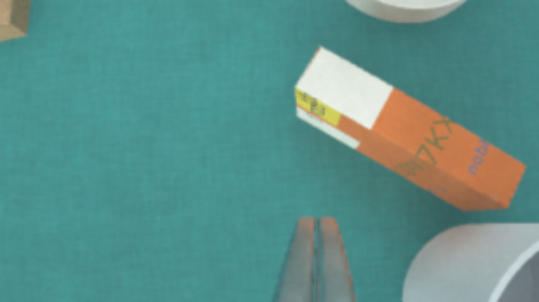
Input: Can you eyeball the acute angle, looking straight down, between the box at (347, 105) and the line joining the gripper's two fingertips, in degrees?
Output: 29
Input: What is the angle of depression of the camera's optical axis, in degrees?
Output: 81
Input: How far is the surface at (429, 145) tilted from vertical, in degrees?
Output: 90
